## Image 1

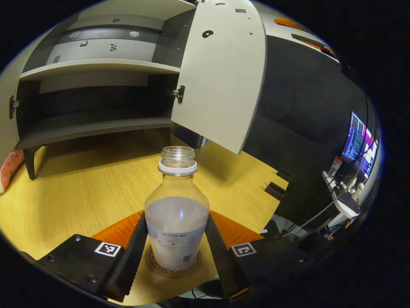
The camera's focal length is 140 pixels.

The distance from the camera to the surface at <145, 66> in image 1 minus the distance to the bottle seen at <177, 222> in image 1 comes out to 14.6 cm.
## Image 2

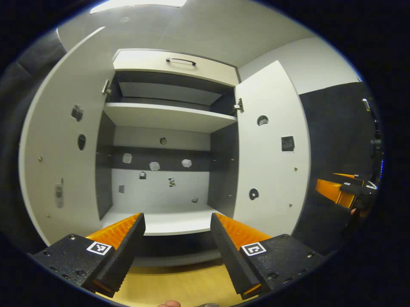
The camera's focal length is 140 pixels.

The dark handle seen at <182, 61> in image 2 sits 37.9 cm from the camera.
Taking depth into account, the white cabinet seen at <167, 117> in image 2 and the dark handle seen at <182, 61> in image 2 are 25.3 cm apart.
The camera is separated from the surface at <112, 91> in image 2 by 33.7 cm.
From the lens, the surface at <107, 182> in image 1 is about 22.5 cm away.
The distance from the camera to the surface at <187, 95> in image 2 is 55.3 cm.
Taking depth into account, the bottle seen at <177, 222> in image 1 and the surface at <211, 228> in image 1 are 4.1 cm apart.
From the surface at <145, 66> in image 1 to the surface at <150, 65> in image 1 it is 1.3 cm.
